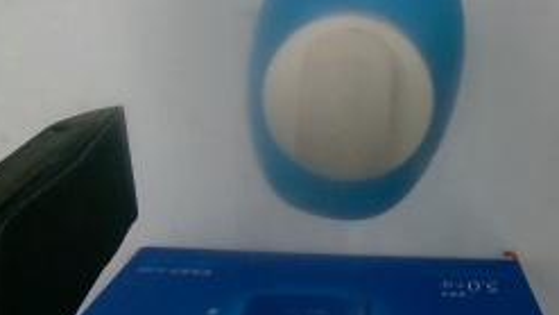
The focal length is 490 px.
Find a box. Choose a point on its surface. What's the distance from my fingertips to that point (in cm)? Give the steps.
Where the fingertips would meet: at (363, 121), depth ≈ 11.4 cm
Box: at (193, 304), depth ≈ 26.9 cm
Forward = object depth - fingertip depth = 26.9 - 11.4 = 15.5 cm
Right of the fingertips ≈ -8.0 cm
Down from the fingertips ≈ 11.1 cm
Straight-line distance = √(forward² + right² + down²) = √(15.5² + (-8.0)² + 11.1²) = 20.7 cm
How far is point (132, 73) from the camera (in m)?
0.300
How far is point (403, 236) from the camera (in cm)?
30.7
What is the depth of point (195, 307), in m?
0.266
